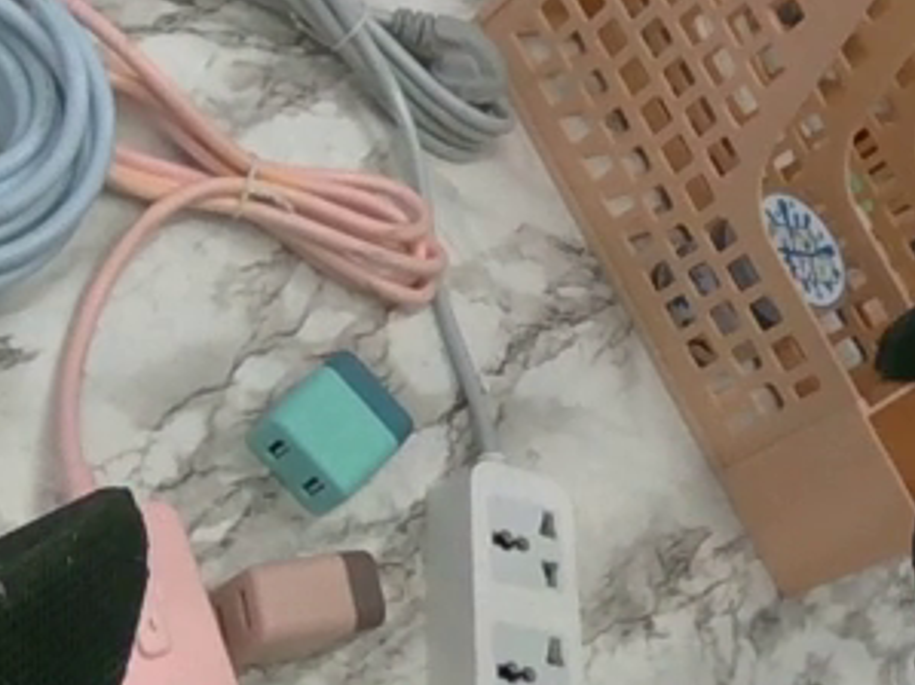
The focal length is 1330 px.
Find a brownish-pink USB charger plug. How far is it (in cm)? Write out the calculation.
Location: (298, 607)
Endpoints: (220, 623), (380, 591)
Span in pixels = sqrt((380 - 220)^2 + (623 - 591)^2) = 163 px
Actual span ≈ 5.1 cm
Distance from the camera = focal length * actual span / span in pixels = 1330 * 5.1 / 163 = 41.6 cm
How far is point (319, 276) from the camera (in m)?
0.529
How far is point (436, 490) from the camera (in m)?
0.514
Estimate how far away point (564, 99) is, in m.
0.640
